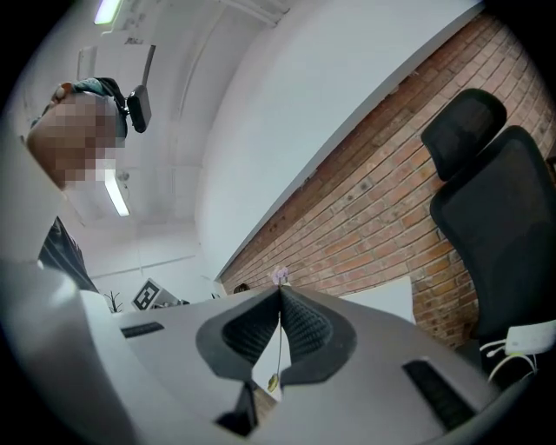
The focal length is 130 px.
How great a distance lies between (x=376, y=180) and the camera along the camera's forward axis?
1.632ft

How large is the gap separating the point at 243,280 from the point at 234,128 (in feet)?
5.943

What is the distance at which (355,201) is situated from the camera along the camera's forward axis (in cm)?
58.3

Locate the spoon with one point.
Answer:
(274, 381)

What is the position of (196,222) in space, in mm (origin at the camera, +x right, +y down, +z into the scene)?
(-1998, 23, 2880)

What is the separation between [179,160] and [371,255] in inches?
105.96

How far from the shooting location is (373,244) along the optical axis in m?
0.541

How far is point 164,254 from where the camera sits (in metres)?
2.352

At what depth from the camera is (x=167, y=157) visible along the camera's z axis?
1.593 m

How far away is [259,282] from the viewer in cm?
137.4

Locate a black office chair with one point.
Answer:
(486,192)

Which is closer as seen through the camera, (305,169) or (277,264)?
(305,169)

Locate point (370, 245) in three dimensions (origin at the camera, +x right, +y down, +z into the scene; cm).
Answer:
(43.9, 11.3, 55.2)

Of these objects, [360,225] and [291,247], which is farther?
[291,247]

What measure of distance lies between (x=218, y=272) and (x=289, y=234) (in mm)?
1805

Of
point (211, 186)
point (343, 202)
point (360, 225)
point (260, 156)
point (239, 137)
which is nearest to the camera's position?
point (360, 225)

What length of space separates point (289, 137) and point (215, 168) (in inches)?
49.93

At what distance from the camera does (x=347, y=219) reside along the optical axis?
62.7 cm

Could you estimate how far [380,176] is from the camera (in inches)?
19.04
